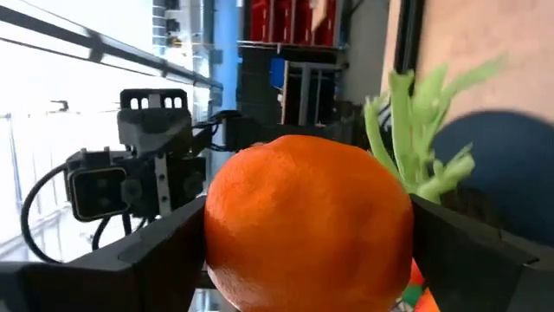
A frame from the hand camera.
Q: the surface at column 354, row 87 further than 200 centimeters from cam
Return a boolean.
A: true
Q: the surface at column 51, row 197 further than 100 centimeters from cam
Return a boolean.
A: true
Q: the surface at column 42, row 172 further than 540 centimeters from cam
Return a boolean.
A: false
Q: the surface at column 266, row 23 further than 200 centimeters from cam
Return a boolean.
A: true
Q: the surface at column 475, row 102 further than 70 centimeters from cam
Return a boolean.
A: false
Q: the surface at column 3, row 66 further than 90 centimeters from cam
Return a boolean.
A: true
